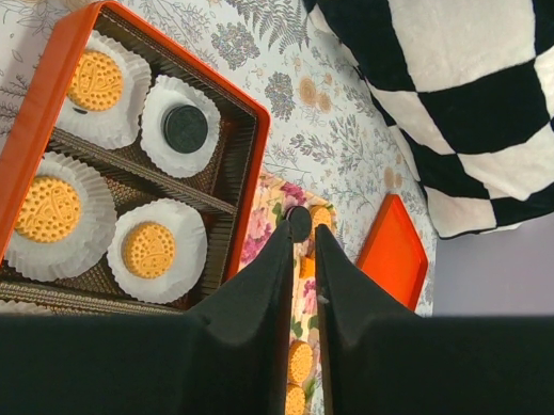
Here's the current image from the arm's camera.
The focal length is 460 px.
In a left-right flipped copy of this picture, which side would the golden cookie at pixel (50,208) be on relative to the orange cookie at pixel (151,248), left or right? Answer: Right.
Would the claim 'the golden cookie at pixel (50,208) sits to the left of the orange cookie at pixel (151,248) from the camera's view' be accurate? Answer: Yes.
